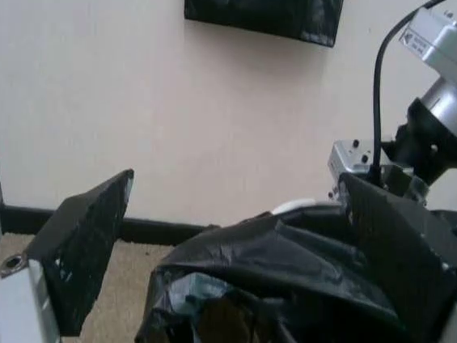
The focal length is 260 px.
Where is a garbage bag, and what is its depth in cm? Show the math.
Position in the image: (298, 11)
Endpoints: (184, 15), (340, 15)
Size in the image = 340 - 184 = 156 px
Physical size ≈ 29.5 cm
Depth = focal length × physical size / size in the image = 260 × 29.5 / 156 = 49.2 cm
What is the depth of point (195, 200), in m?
0.645
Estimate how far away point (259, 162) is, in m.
0.624
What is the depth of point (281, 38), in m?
0.538
